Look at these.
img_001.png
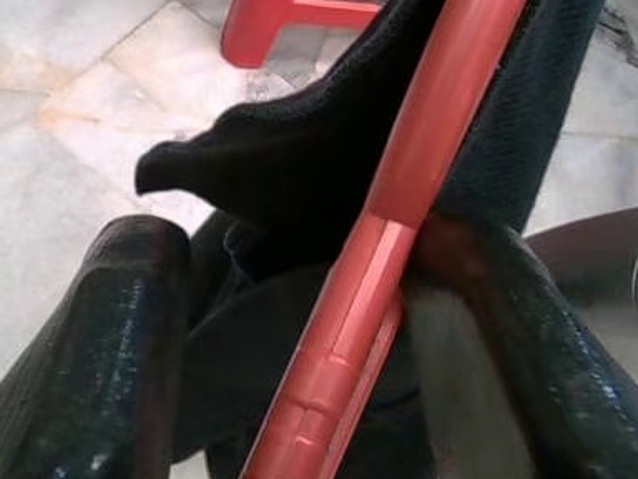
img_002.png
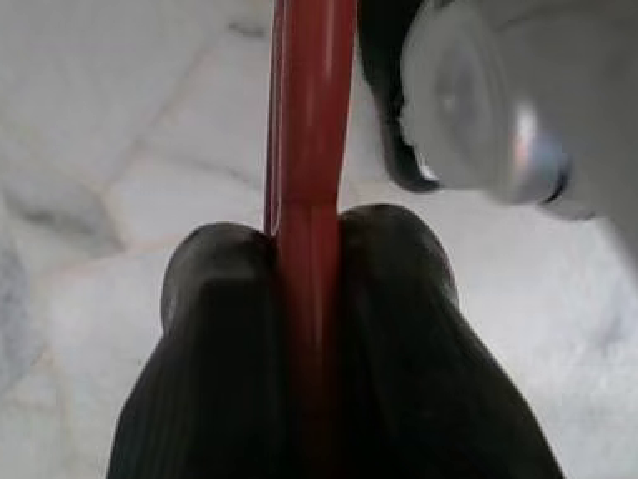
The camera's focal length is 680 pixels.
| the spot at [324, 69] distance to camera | 76 millimeters |
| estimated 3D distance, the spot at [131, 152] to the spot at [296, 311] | 553 millimeters |
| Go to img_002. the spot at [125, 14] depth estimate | 561 millimeters |
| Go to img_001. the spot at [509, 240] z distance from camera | 89 millimeters |
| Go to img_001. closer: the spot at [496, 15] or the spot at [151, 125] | the spot at [496, 15] |
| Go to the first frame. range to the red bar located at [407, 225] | 99 millimeters |
